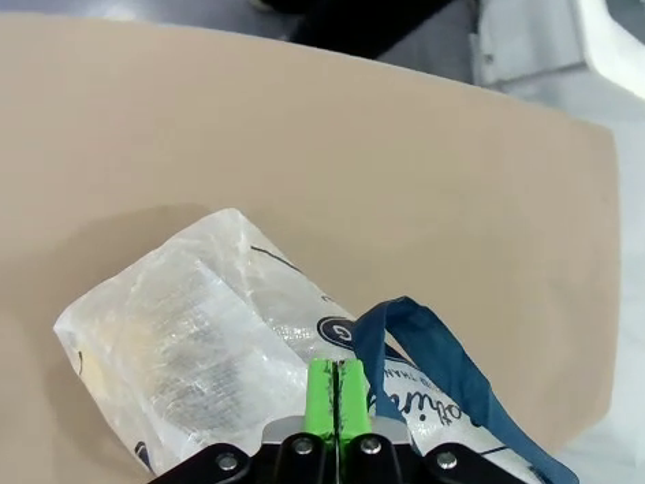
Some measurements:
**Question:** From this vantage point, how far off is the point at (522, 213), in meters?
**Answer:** 0.694 m.

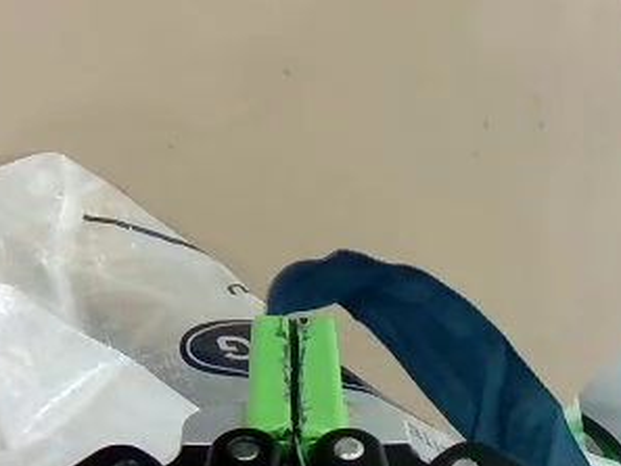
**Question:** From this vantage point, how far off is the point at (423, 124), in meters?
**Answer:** 0.510 m.

